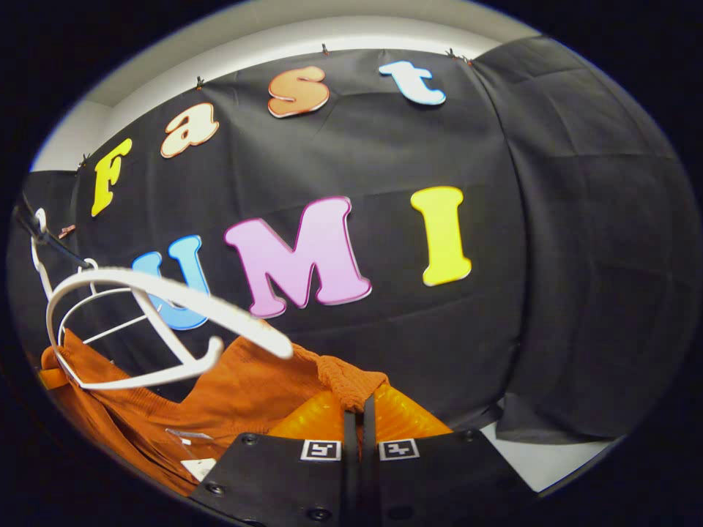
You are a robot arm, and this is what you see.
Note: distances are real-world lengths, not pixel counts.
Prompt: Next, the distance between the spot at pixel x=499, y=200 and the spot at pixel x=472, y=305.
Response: 38.8 cm.

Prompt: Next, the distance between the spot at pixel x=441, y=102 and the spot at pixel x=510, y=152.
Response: 31.5 cm.

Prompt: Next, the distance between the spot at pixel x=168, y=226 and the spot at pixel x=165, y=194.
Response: 12.7 cm.

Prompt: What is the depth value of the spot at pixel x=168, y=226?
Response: 54.5 cm.

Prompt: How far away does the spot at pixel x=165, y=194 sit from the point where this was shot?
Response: 53.6 cm.

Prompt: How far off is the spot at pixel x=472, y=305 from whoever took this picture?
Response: 63.8 cm.

